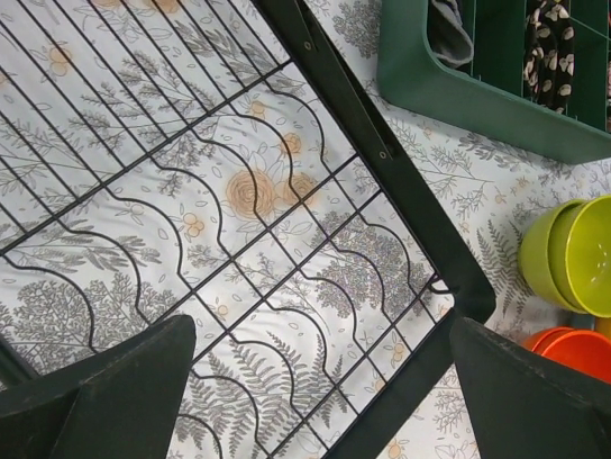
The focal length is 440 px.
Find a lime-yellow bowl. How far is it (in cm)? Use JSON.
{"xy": [590, 235], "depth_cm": 45.6}
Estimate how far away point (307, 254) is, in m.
0.365
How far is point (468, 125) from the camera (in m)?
0.431
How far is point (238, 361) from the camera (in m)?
0.336
